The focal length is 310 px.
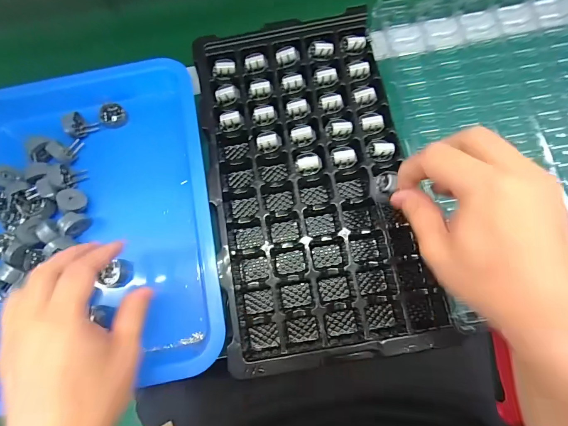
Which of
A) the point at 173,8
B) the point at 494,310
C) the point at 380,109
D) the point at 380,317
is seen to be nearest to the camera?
the point at 494,310

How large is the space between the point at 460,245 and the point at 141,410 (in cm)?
45.6

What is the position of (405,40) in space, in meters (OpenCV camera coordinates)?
(0.141, -0.201, 0.358)

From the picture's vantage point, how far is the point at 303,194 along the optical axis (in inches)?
13.18

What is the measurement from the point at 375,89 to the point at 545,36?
21.1 cm

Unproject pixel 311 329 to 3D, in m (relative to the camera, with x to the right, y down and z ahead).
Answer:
(0.027, 0.114, 0.302)

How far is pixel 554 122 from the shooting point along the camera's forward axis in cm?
32.8

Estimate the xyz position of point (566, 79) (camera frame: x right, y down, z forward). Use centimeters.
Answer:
(31.2, -14.8, 34.0)

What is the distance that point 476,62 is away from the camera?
1.150 feet

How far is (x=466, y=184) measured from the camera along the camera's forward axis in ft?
0.585

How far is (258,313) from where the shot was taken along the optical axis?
30.6 cm

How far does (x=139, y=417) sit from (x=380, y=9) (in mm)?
605

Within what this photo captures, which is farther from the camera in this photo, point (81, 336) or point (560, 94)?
point (560, 94)

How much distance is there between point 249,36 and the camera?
342 mm

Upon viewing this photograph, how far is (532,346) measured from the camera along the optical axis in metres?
0.179

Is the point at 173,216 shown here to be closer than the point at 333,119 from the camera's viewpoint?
No

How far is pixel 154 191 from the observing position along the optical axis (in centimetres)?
37.9

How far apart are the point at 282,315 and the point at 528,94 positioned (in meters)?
0.355

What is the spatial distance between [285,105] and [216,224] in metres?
0.151

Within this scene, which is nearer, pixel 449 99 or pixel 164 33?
pixel 449 99

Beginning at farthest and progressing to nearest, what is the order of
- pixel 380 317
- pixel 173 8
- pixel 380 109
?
pixel 173 8 → pixel 380 109 → pixel 380 317

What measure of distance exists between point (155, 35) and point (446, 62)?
4.047 feet

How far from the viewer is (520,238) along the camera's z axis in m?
0.167
